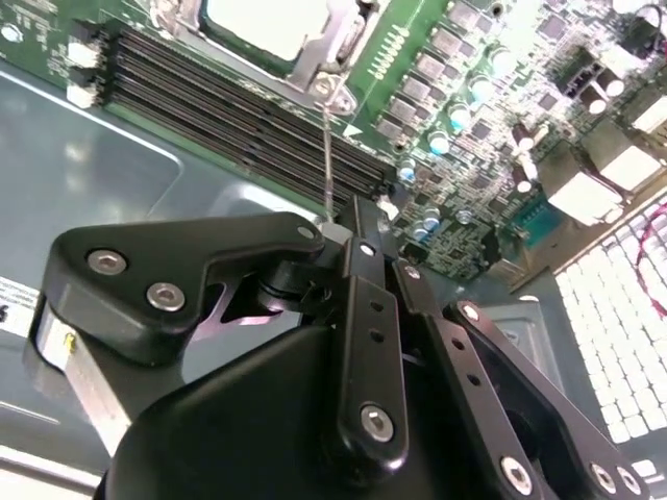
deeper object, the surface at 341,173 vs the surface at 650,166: the surface at 341,173
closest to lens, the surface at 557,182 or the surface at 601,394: the surface at 601,394
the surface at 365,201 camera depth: 159mm
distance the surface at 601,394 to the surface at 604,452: 68mm
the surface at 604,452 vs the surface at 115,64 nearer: the surface at 604,452
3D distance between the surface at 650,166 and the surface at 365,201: 109mm
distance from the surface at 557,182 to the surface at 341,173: 97mm
